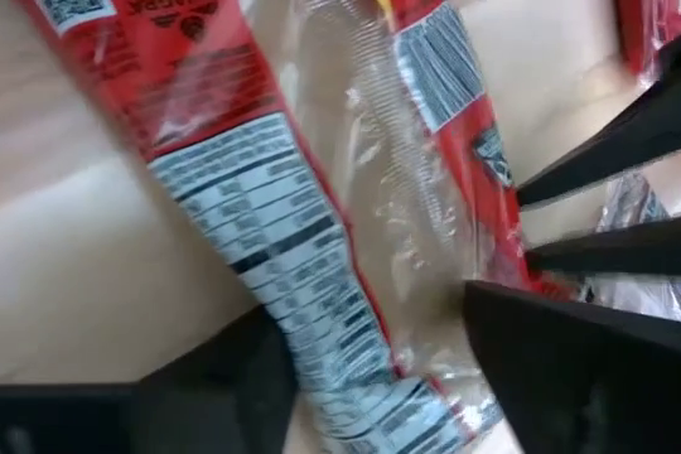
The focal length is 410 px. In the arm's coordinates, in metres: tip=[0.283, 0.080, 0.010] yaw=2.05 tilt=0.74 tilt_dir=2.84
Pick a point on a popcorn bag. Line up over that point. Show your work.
Popcorn bag: pixel (314, 252)
Going straight down, the gripper lands at: (381, 301)
Error right in the image ≈ -0.028 m
Error up in the image ≈ 0.010 m
Image right, in the arm's axes = (cos(yaw), sin(yaw)) = (cos(2.05), sin(2.05)) = (-0.461, 0.887)
Image up, in the arm's axes = (-sin(yaw), cos(yaw)) = (-0.887, -0.461)
Move = error right · image right + error up · image up = -0.028 · (-0.461, 0.887) + 0.010 · (-0.887, -0.461) = (0.004, -0.029) m
New position = tip + move = (0.283, 0.080) + (0.004, -0.029) = (0.287, 0.051) m
Length of the move = √(0.004² + (-0.029)²) = 0.029 m
Lined up to begin with (within 0.02 m)? 0.029 ≥ 0.02, so no
